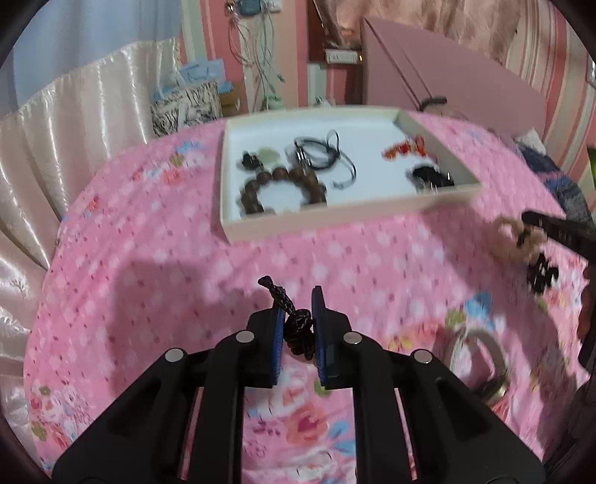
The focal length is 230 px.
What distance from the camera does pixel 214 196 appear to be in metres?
0.262

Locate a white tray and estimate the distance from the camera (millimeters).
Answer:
(335,212), 213 millimeters

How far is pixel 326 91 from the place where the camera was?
94.6 cm

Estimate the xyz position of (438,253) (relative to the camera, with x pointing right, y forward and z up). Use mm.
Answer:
(148, 208, -17)

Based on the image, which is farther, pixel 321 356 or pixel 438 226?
pixel 438 226

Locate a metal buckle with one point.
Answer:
(481, 357)

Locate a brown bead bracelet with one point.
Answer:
[259,182]

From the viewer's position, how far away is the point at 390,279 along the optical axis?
193 mm

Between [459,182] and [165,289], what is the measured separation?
393mm

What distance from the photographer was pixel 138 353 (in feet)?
0.481

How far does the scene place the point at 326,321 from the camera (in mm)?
85

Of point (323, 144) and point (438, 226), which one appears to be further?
point (323, 144)

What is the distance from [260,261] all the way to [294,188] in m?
0.104

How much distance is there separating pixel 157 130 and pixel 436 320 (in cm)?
77.0

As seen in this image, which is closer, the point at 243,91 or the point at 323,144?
the point at 323,144

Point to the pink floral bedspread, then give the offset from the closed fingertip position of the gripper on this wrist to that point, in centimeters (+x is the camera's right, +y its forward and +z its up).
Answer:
[157,283], offset (-13.5, 5.8, -0.9)

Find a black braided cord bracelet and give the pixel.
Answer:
(296, 331)

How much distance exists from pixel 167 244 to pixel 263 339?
0.628ft

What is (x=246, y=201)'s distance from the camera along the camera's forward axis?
0.238 m

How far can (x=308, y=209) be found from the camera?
7.97 inches

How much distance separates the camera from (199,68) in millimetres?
687

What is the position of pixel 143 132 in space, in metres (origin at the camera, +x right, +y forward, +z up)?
(-0.373, 0.424, 0.256)
